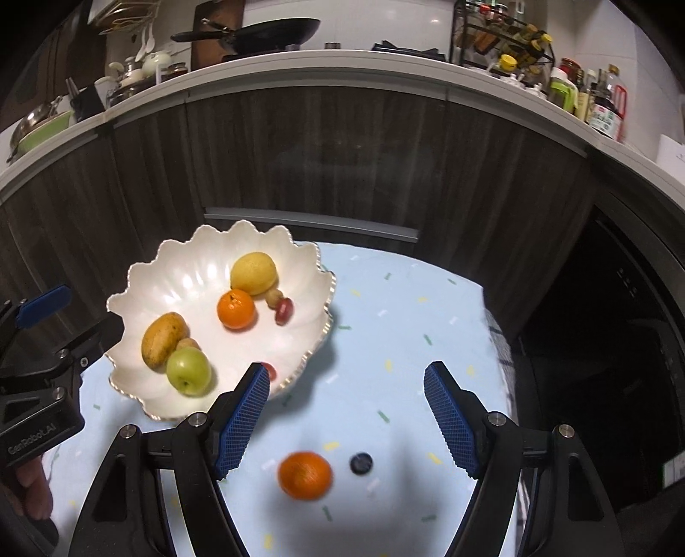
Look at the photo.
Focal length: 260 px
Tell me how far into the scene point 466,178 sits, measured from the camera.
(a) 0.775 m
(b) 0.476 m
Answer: (b) 0.476 m
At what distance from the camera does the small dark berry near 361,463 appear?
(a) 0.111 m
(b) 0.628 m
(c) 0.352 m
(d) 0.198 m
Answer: (d) 0.198 m
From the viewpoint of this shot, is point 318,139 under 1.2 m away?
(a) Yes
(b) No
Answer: (a) Yes
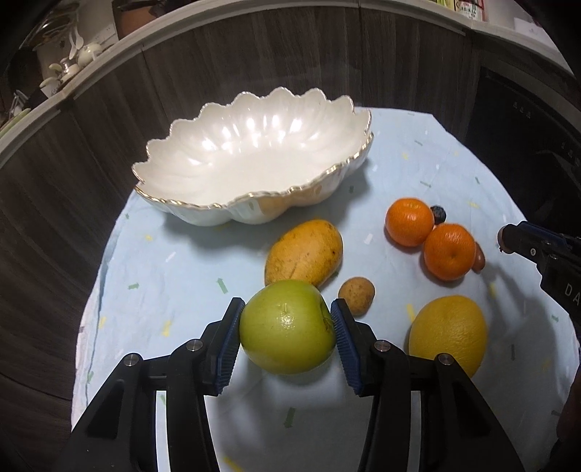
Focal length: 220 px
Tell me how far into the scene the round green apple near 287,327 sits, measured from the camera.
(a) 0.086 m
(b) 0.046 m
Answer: (a) 0.086 m
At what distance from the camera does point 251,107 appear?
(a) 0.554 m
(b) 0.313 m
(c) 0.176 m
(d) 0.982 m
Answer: (b) 0.313 m
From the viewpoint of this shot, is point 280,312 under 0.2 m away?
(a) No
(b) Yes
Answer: (b) Yes
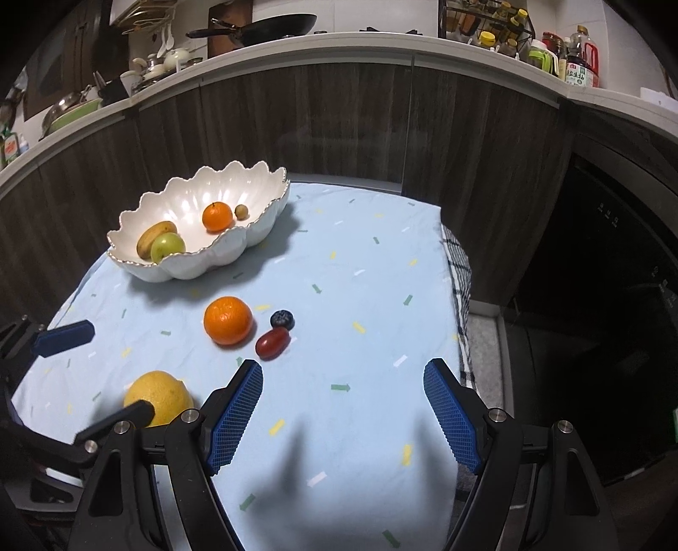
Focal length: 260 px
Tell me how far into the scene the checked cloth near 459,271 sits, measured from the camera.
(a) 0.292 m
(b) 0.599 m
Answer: (a) 0.292 m
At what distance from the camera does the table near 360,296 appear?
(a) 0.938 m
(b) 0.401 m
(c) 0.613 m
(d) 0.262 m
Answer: (d) 0.262 m
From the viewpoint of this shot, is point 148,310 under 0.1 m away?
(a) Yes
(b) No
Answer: (b) No
